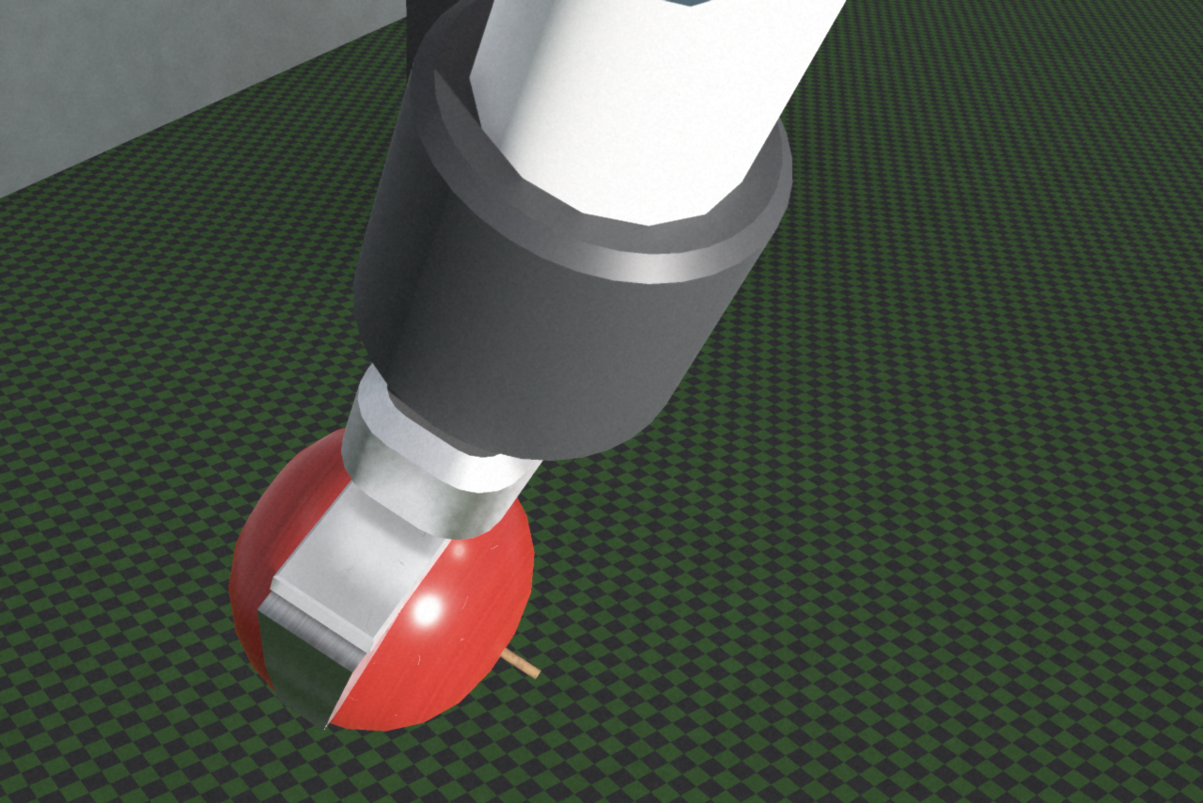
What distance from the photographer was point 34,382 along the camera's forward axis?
8.493 feet

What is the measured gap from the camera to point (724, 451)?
252.5 centimetres

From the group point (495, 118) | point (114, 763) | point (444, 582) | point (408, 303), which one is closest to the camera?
point (495, 118)

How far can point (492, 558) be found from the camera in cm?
34.3

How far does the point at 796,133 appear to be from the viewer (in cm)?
389.6

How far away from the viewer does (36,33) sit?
322.2 cm

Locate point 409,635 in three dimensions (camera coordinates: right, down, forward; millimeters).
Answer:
(-42, 51, 333)

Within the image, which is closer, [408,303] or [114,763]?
[408,303]

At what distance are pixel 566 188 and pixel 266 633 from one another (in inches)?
4.36

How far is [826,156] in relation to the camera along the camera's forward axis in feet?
12.355

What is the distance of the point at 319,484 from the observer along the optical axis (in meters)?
0.340

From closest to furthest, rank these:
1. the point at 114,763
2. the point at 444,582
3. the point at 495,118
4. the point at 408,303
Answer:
the point at 495,118 < the point at 408,303 < the point at 444,582 < the point at 114,763

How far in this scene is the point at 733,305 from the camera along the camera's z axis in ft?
9.868

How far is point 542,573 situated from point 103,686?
0.622 m

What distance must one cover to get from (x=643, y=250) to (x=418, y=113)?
0.039 meters

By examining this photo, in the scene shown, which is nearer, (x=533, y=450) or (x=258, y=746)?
(x=533, y=450)

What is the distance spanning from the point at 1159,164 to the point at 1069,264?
0.777 meters

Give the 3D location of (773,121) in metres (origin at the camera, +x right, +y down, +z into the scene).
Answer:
(0.025, -0.040, 0.219)

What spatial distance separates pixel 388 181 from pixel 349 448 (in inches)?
2.20

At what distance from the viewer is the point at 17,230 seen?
3111 mm

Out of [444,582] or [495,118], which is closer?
[495,118]

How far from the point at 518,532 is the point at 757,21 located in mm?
188

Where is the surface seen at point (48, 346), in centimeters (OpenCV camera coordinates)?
(-98.4, -9.8, 269.9)
